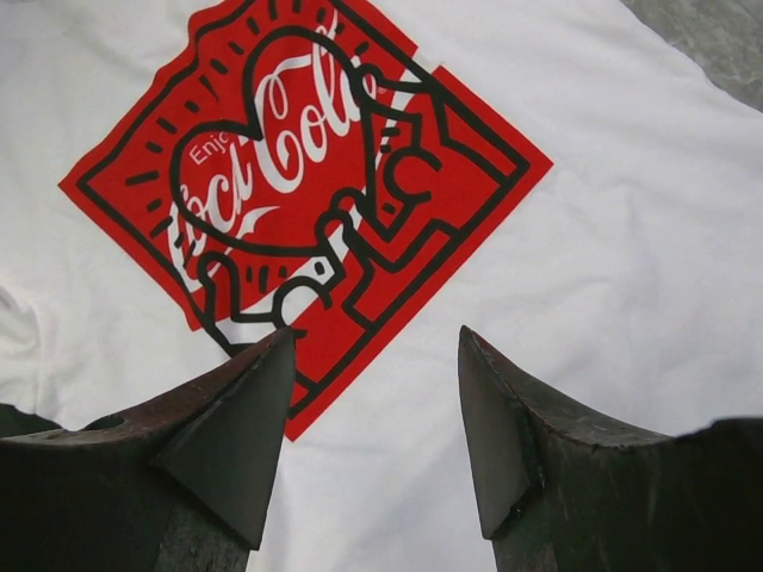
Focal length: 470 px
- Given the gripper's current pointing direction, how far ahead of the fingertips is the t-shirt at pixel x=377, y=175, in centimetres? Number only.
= 18.1
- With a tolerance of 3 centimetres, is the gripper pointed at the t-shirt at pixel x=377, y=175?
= No
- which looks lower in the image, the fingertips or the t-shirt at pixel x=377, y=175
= The fingertips
